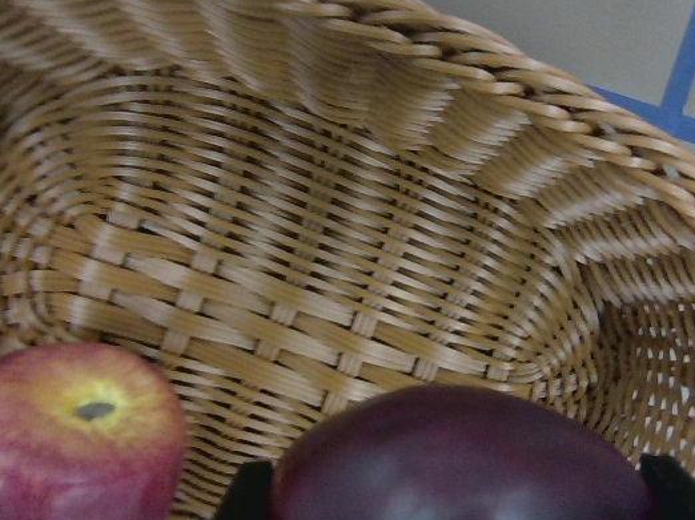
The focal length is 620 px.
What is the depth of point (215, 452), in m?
0.249
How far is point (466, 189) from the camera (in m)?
0.246
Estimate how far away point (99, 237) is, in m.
0.230
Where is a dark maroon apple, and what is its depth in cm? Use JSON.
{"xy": [433, 476], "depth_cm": 13.7}
